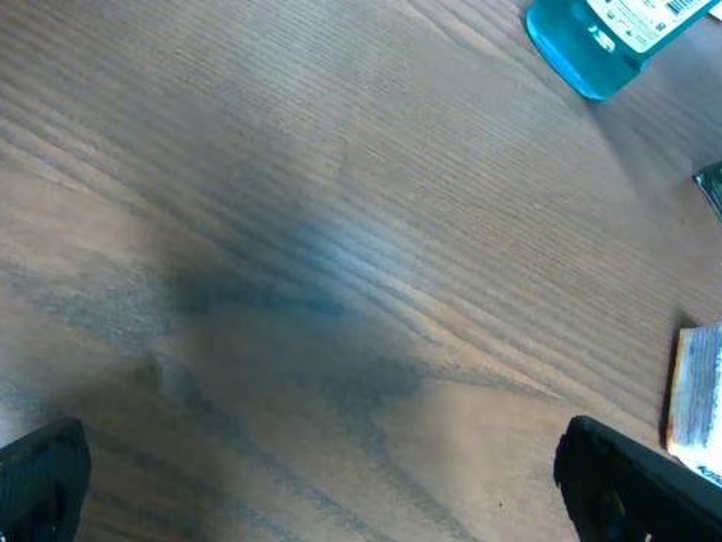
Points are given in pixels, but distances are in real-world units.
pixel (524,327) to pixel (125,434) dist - 176 mm
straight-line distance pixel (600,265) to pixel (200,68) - 225 mm
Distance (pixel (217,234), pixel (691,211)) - 297 mm
